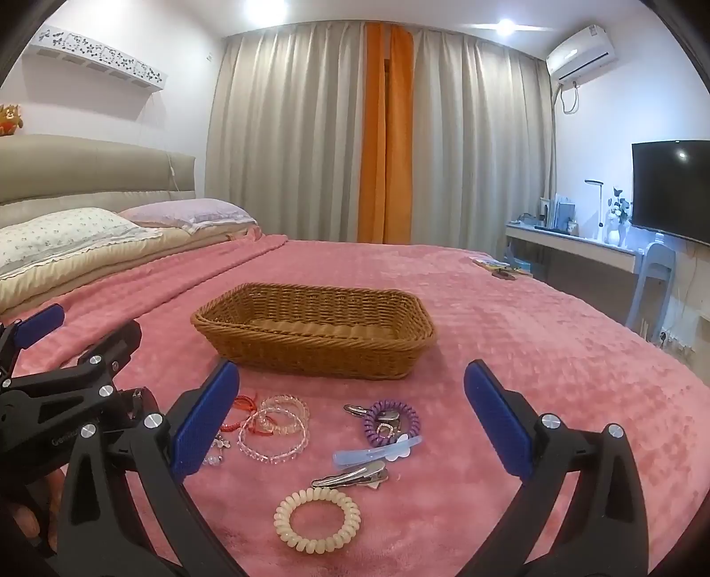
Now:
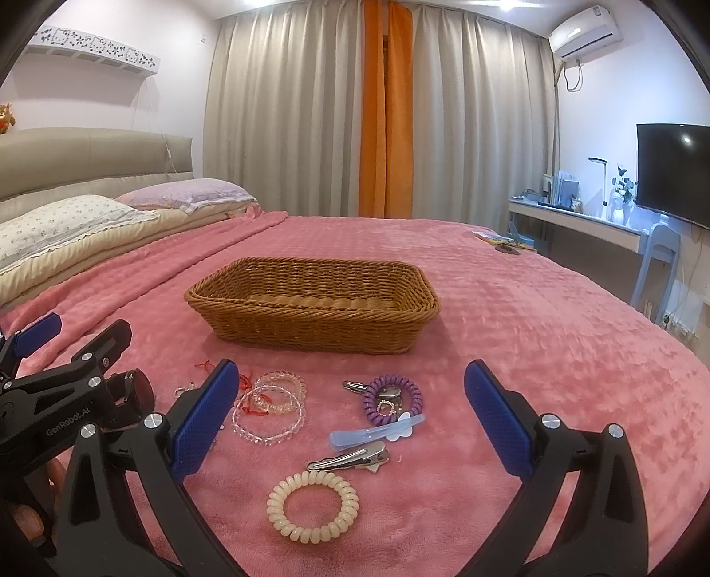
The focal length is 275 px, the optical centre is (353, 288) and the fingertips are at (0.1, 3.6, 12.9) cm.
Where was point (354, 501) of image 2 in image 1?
[356, 515]
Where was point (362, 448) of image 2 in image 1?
[363, 467]
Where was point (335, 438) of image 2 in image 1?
[338, 457]
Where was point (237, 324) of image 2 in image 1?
[242, 348]
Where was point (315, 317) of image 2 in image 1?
[318, 344]
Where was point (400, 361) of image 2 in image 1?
[399, 386]
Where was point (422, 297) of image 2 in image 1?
[420, 325]
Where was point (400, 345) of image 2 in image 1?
[399, 371]
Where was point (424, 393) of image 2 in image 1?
[421, 417]
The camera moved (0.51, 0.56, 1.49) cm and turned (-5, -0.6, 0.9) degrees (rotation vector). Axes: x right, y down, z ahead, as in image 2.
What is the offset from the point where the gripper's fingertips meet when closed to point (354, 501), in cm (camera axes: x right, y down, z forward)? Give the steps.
Match in image 1: (356, 515)
Lens distortion: too large to triangulate
Depth by eye ≈ 12.9 cm
Right of the camera ≈ 0.1 cm
Down from the camera ≈ 12.9 cm
From the fingertips = (right, down, depth) - fingertips = (0.1, 12.9, 12.9) - (0.1, 3.6, 12.9) = (0.0, 9.3, 0.0) cm
If I closed now, would that point be between the fingertips? no
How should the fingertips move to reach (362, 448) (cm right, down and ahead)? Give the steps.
Match in image 1: (363, 467)
Lens distortion: too large to triangulate
Depth by eye ≈ 16.6 cm
Right of the camera ≈ 0.6 cm
Down from the camera ≈ 11.1 cm
From the fingertips = (right, down, depth) - fingertips = (0.6, 11.1, 16.6) - (0.1, 3.6, 12.9) = (0.5, 7.5, 3.7) cm
If I closed now, would that point be between the fingertips? no
